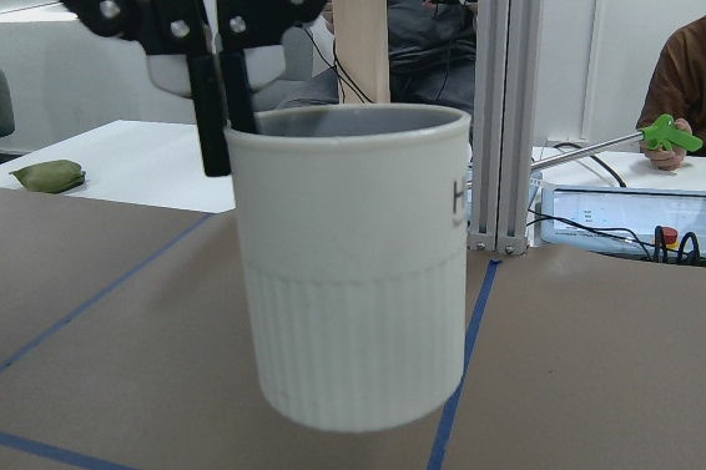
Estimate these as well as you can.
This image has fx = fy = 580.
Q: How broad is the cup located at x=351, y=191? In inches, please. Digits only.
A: 3.4
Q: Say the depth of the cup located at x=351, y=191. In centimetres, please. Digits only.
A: 19.0
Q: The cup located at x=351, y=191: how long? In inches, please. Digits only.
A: 5.6
